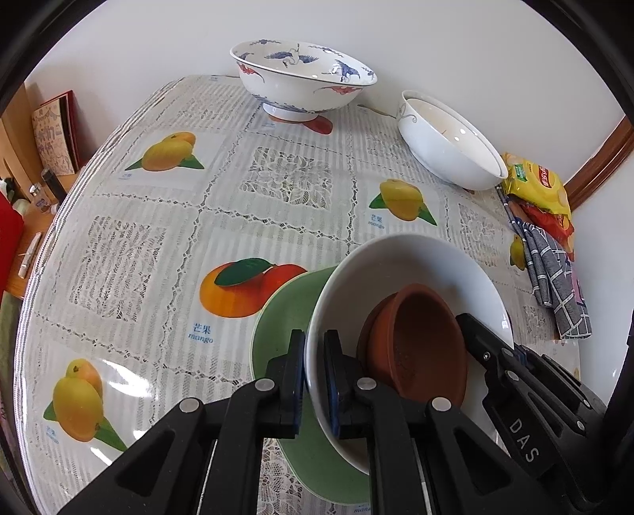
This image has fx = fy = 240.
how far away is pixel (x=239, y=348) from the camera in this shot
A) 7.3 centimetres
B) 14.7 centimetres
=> B) 14.7 centimetres
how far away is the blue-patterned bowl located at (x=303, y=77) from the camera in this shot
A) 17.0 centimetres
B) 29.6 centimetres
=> A) 17.0 centimetres
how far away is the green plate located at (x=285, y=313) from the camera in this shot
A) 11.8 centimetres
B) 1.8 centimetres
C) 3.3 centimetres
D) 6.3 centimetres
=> A) 11.8 centimetres
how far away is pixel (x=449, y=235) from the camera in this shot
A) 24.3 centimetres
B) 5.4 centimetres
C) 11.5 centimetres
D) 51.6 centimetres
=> A) 24.3 centimetres
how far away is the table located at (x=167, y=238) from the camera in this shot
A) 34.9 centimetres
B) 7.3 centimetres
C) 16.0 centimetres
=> C) 16.0 centimetres
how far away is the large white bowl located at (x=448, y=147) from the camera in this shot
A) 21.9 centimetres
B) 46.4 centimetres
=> A) 21.9 centimetres
